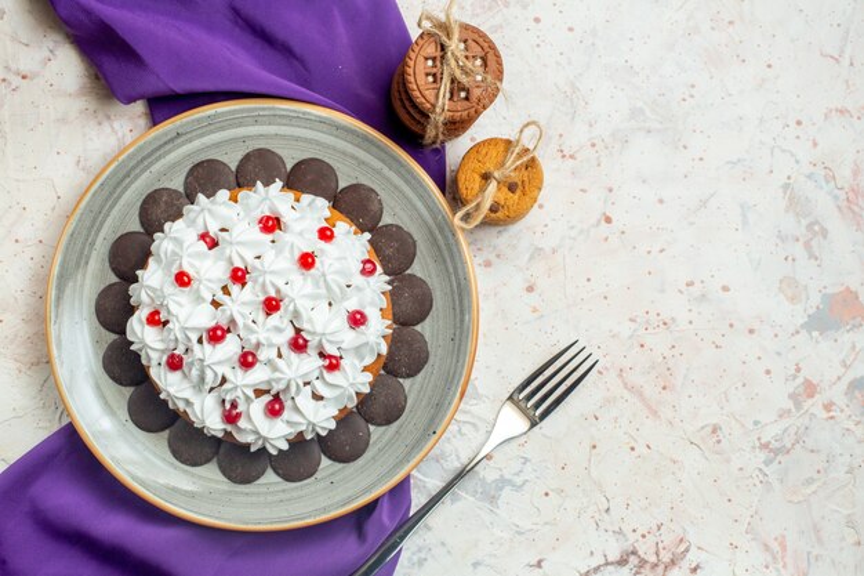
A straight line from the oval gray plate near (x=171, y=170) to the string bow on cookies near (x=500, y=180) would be 21.8 cm long.
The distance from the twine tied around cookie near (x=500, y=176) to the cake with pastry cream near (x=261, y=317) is 18.3 cm.
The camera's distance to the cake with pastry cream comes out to 67.5 cm.
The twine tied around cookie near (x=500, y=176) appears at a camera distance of 74.3 cm.
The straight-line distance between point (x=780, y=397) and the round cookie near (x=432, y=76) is 34.3 cm.
